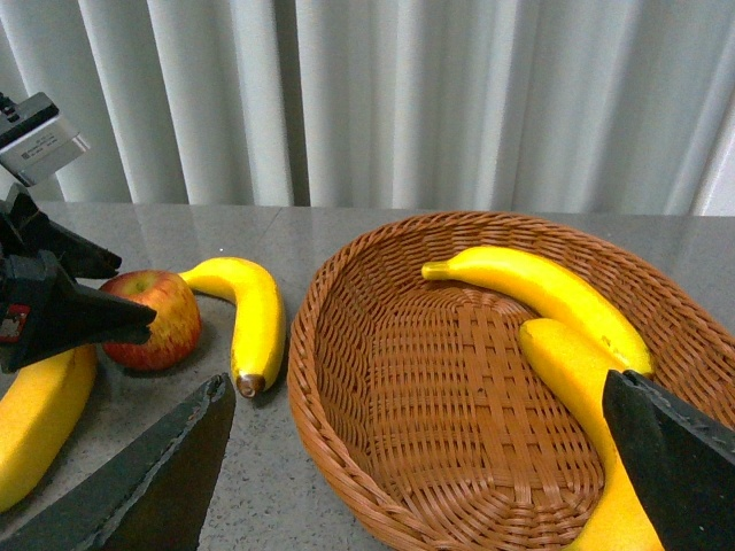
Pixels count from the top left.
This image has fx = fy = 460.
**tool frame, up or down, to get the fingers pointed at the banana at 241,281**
For pointing at the banana at 241,281, the required vertical shift in the gripper's frame is down.

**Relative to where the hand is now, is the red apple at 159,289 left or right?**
Looks like left.

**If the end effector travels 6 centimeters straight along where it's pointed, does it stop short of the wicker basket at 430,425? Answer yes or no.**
yes

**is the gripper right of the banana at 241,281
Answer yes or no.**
yes

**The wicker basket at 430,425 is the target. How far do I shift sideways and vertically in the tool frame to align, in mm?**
Shift 29 millimeters right and 147 millimeters down.

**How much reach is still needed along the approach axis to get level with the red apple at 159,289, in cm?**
Close to 20.4 centimeters.

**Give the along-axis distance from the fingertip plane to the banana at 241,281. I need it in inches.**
Around 10.0 inches to go.

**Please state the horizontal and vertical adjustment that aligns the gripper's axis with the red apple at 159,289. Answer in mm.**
It's 159 millimeters left and 100 millimeters down in the gripper's frame.

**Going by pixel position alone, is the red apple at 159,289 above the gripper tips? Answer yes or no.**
Yes.

